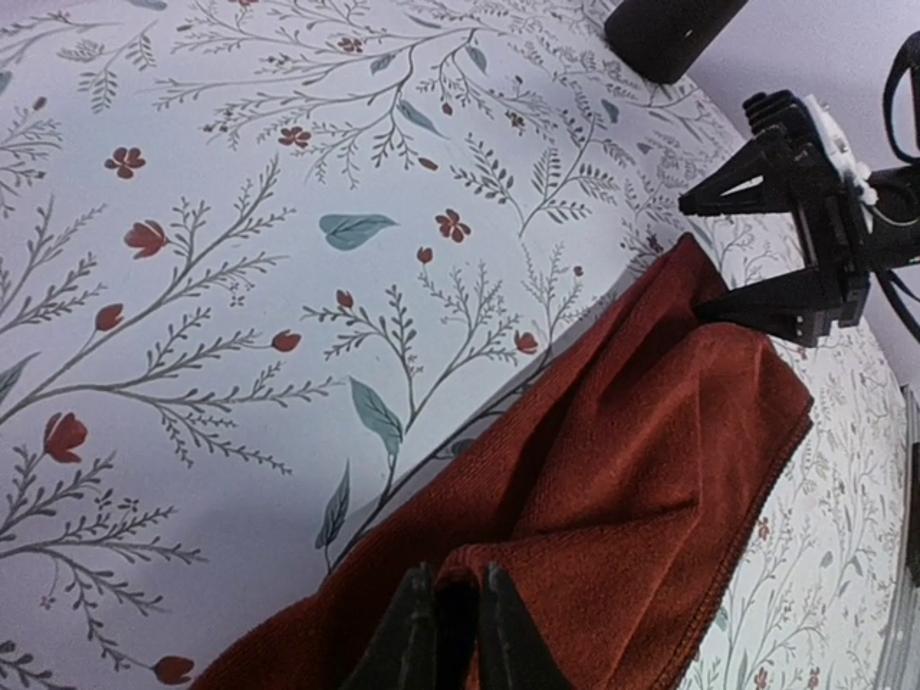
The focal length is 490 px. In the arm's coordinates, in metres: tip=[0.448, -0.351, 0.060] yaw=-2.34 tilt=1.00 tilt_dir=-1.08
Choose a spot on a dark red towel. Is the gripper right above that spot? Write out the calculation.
Dark red towel: at (618, 488)
Where the gripper would land: (390, 582)
Offset right in the image ~ 0.083 m
Offset up in the image ~ 0.032 m
Image right, in the arm's axes = (cos(yaw), sin(yaw)) = (cos(-2.34), sin(-2.34)) = (-0.696, -0.718)
Image up, in the arm's axes = (-sin(yaw), cos(yaw)) = (0.718, -0.696)
Move = offset right * image right + offset up * image up = 0.083 * (-0.696, -0.718) + 0.032 * (0.718, -0.696) = (-0.035, -0.082) m
Goal = tip + move = (0.448, -0.351) + (-0.035, -0.082) = (0.413, -0.433) m
Length of the move = sqrt((-0.035)**2 + (-0.082)**2) = 0.089 m
Lined up (within 0.02 m)? 0.089 >= 0.02, so no
